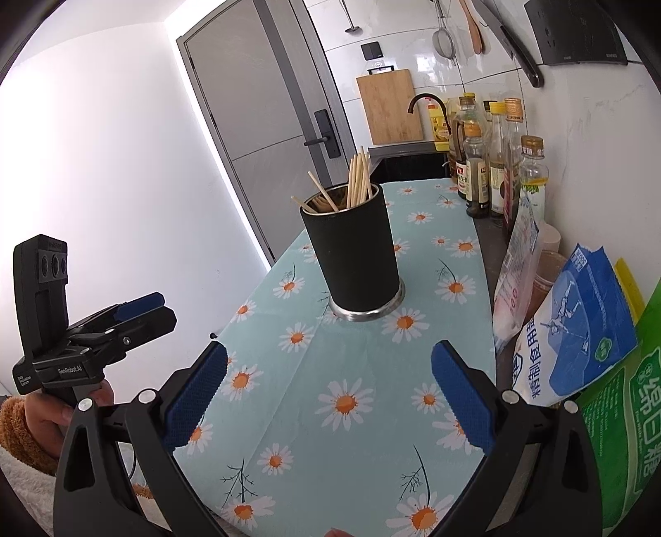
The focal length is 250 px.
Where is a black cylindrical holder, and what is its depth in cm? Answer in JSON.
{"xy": [352, 241], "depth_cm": 28.6}
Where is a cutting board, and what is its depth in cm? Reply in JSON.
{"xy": [386, 93], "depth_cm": 92.6}
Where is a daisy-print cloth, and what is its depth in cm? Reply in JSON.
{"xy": [329, 424], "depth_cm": 24.0}
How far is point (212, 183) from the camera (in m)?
1.525
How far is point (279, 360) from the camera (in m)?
0.333
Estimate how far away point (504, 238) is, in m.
0.381
